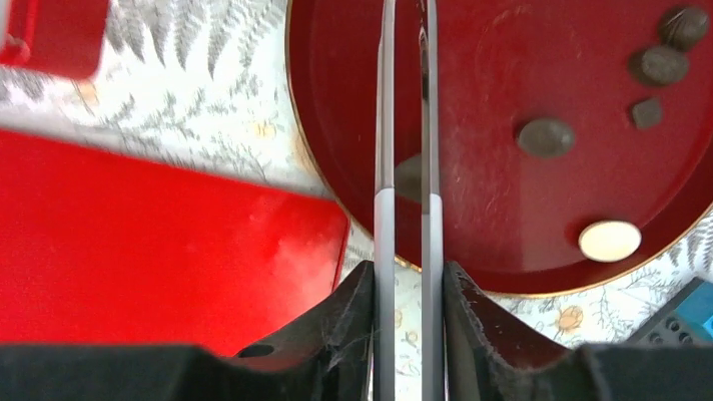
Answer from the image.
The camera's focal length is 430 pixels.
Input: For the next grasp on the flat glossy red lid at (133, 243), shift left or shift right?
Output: left
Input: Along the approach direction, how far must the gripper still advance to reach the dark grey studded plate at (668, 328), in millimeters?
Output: 57 mm
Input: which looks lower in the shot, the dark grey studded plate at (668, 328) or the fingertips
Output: the dark grey studded plate at (668, 328)
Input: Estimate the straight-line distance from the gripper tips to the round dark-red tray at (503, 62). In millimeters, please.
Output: 188 mm
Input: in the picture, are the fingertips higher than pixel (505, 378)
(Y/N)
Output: Y
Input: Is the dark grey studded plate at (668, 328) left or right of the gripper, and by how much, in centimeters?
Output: right: 18.8 cm
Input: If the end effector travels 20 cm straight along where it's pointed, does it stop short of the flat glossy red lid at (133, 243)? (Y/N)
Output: N
